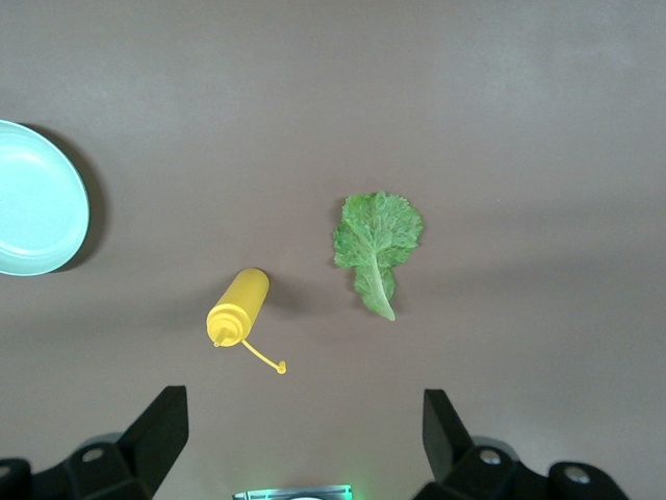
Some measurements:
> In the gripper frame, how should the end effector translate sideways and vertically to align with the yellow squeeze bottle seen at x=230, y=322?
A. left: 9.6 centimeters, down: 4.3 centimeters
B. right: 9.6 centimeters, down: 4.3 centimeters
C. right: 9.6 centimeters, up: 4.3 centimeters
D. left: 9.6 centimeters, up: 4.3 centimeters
A. left: 9.6 centimeters, down: 4.3 centimeters
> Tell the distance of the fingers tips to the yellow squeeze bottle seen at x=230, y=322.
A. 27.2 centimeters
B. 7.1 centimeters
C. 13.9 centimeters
A. 27.2 centimeters
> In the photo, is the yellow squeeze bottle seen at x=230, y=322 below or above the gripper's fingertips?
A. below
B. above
B. above
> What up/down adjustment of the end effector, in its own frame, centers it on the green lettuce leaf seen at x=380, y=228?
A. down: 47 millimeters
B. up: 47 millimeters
B. up: 47 millimeters
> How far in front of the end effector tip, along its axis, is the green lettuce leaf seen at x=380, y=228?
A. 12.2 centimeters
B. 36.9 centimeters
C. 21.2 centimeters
B. 36.9 centimeters
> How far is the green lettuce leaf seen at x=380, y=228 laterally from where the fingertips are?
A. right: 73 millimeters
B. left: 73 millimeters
A. right: 73 millimeters
